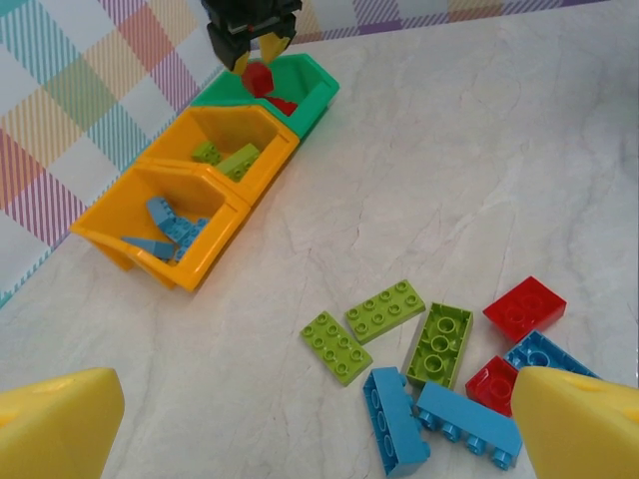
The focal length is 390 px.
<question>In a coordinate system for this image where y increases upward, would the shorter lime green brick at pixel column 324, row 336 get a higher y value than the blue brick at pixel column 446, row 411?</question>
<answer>yes</answer>
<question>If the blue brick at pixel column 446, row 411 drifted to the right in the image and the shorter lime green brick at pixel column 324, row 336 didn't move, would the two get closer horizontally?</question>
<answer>no</answer>
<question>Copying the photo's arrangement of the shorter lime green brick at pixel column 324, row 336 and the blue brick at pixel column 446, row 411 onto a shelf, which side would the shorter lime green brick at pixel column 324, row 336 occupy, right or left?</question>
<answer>left</answer>
